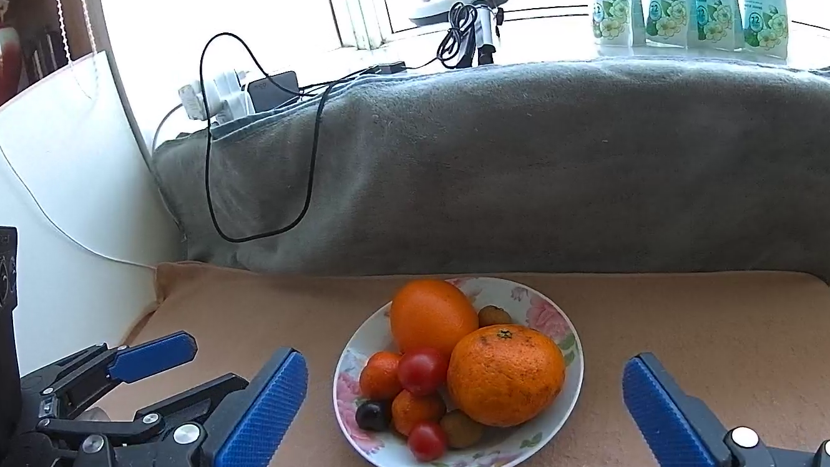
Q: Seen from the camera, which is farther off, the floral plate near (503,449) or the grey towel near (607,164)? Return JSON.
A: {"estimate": "grey towel"}
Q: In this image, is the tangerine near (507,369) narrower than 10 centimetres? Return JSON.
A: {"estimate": true}
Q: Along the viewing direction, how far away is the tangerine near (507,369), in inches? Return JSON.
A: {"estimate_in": 7.8}
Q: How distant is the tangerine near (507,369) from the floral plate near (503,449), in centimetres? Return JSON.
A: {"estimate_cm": 5.6}
